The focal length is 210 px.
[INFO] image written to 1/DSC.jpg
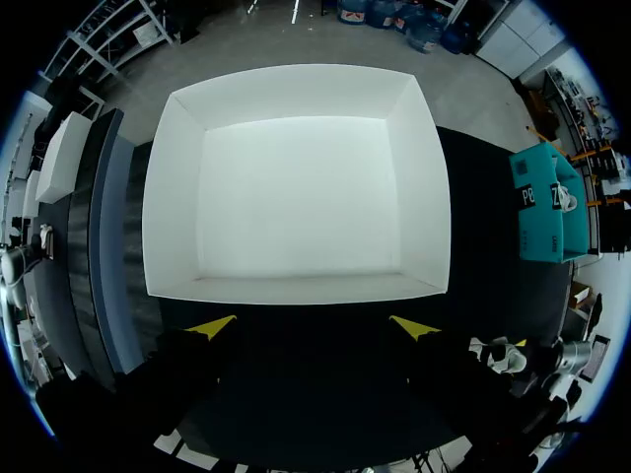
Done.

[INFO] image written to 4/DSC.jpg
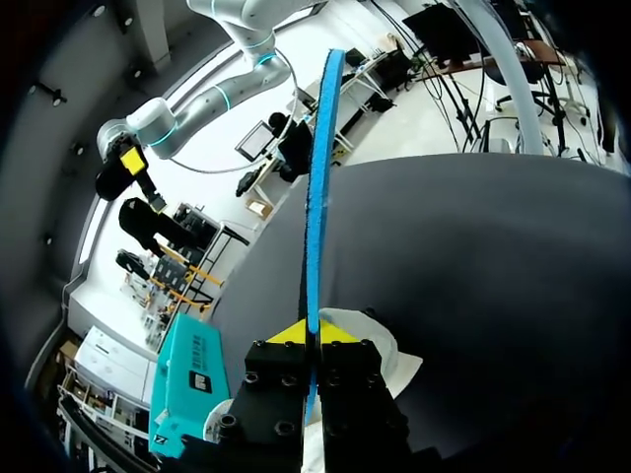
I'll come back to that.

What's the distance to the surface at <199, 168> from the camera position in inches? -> 100.8 inches.
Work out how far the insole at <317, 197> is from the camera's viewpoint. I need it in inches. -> 2.9 inches.
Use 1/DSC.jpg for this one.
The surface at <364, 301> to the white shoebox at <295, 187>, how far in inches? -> 8.8 inches.
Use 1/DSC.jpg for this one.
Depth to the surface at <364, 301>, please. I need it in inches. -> 8.3 inches.
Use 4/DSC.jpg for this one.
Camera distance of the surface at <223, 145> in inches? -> 103.7 inches.
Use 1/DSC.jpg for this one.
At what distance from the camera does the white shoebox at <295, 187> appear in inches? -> 13.7 inches.
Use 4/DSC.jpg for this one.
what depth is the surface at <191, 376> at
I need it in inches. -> 13.4 inches.
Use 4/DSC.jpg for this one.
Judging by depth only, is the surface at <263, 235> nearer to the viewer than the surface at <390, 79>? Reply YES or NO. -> YES.
